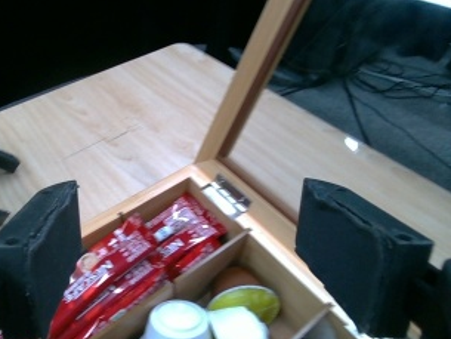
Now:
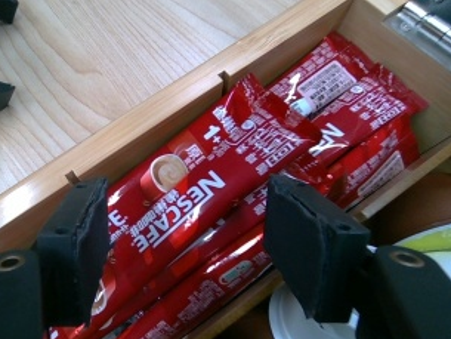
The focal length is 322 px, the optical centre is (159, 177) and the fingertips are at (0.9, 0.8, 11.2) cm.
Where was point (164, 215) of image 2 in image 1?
[82, 283]
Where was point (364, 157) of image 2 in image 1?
[193, 256]
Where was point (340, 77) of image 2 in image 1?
[187, 215]
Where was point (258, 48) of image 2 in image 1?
[138, 201]
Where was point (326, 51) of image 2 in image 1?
[182, 201]
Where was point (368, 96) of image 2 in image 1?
[198, 226]
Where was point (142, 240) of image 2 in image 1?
[69, 296]
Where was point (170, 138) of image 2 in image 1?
[92, 244]
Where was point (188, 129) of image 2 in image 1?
[101, 240]
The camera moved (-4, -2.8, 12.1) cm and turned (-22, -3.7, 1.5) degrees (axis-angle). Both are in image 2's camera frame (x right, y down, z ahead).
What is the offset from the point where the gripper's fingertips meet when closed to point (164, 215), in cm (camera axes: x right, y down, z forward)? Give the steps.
Same point in image 1: (82, 283)
Lens distortion: small
With the camera's turn undone = (82, 283) rotated by (22, 3.7, -1.5) degrees = (108, 157)
Shift in y = 157 − 215 = -58 px
Pixels from centre = 157 − 177 = -20 px
Depth = (focal length × move down − pixels from centre × move ahead) ÷ shift = (322 × (-2.8) − (-20) × 12.1) ÷ (-58) = (-901.6 − (-242)) ÷ (-58) = -659.6 ÷ (-58) = 11.4 cm
Right of the camera = (x − centre x) × depth ÷ focal length = (164 − 159) × 11.4 ÷ 322 = 0.2 cm
Down from the camera = (y − centre y) × depth ÷ focal length = (215 − 177) × 11.4 ÷ 322 = 1.3 cm
From the fingertips = (right, down, depth) − fingertips = (0.2, 1.3, 11.4) − (0.9, 0.8, 11.2) = (-0.7, 0.5, 0.2) cm
Between the fingers? yes
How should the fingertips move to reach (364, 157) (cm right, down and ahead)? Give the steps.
Same point in image 1: (193, 256)
Lens distortion: small
With the camera's turn undone = (193, 256) rotated by (22, 3.7, -1.5) degrees = (214, 129)
Shift in x = 214 − 364 = -150 px
Pixels from centre = 214 − 159 = 55 px
Depth = (focal length × move right − pixels from centre × move ahead) ÷ shift = (322 × (-4) − 55 × 12.1) ÷ (-150) = (-1288 − 665.5) ÷ (-150) = -1953.5 ÷ (-150) = 13.0 cm
Right of the camera = (x − centre x) × depth ÷ focal length = (364 − 159) × 13.0 ÷ 322 = 8.3 cm
Down from the camera = (y − centre y) × depth ÷ focal length = (157 − 177) × 13.0 ÷ 322 = -0.8 cm
From the fingertips = (right, down, depth) − fingertips = (8.3, -0.8, 13.0) − (0.9, 0.8, 11.2) = (7.4, -1.6, 1.8) cm
Between the fingers? no
